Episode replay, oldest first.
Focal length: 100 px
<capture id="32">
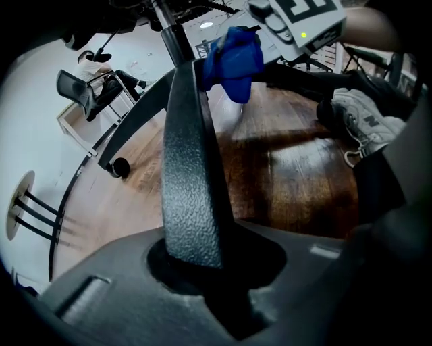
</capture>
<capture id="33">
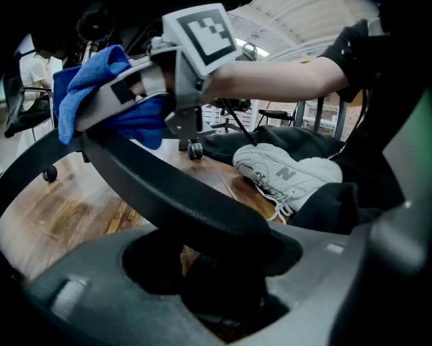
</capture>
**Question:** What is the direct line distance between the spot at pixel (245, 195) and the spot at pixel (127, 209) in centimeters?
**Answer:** Roughly 23.9 centimeters

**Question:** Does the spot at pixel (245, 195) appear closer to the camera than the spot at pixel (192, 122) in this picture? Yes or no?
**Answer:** No

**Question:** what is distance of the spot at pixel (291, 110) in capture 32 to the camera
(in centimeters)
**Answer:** Roughly 23.6 centimeters

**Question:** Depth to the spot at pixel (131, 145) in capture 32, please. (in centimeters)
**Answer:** Roughly 41.0 centimeters

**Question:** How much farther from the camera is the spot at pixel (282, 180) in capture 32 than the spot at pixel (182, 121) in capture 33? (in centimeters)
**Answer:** 2.4 centimeters

